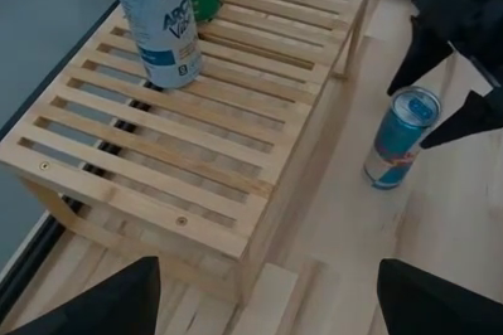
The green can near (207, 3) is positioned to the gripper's left.
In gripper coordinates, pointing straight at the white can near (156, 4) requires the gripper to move up.
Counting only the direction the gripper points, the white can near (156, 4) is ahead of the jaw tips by 25.4 centimeters.
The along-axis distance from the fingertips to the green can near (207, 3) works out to 36.9 centimeters.
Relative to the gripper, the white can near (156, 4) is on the left.
